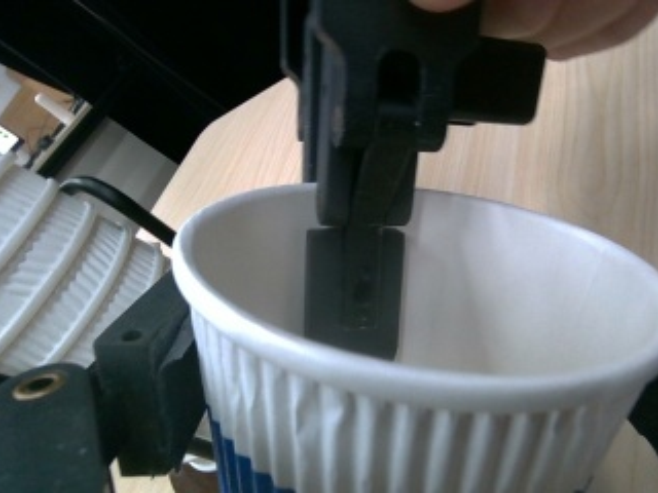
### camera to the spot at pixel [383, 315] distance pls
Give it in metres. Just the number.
0.090

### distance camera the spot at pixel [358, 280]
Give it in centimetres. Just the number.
8.8

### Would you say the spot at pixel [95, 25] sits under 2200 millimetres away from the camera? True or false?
True

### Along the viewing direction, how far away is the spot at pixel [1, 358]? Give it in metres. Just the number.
0.145

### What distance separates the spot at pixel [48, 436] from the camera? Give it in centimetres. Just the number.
5.5

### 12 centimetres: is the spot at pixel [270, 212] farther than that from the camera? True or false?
False

